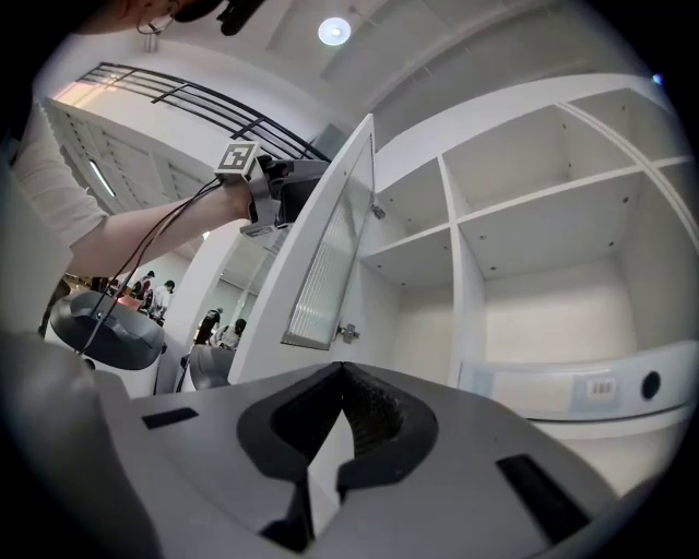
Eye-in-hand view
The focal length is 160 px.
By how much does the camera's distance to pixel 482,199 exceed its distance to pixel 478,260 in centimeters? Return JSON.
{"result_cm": 12.7}
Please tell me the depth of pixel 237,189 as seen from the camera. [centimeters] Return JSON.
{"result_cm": 22.0}
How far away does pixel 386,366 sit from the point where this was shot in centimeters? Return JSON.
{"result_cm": 48.3}
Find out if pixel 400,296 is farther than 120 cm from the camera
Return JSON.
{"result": false}
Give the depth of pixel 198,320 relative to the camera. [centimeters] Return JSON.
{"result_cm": 99.0}
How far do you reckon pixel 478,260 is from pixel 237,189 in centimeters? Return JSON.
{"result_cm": 51.5}
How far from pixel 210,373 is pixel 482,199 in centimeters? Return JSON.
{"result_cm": 122.2}
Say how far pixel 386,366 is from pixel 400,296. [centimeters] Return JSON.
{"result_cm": 24.9}
